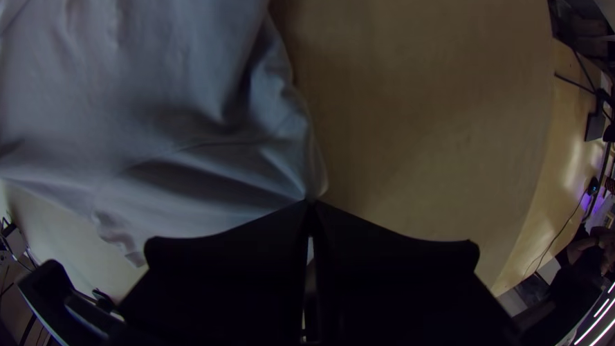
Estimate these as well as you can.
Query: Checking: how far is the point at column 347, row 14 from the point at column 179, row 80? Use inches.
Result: 4.3 in.
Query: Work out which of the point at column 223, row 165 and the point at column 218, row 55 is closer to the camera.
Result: The point at column 218, row 55.
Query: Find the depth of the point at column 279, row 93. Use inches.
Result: 4.8 in.
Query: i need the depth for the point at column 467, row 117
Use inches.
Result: 5.8 in.
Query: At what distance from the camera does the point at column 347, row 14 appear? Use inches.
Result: 4.6 in.
